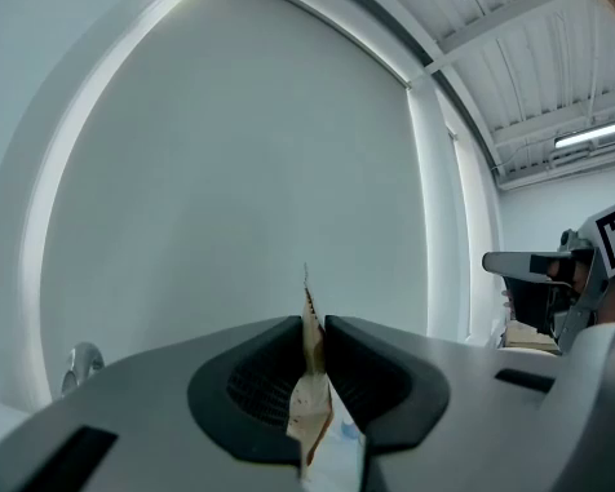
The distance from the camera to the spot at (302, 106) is 64.6 cm.
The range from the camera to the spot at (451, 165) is 107.7 cm.
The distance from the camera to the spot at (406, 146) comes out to 107.9 cm.
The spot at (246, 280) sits 51.5 cm from the camera.
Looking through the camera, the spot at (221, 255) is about 48.3 cm away.
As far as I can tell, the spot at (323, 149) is 68.8 cm from the camera.
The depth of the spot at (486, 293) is 155.4 cm.
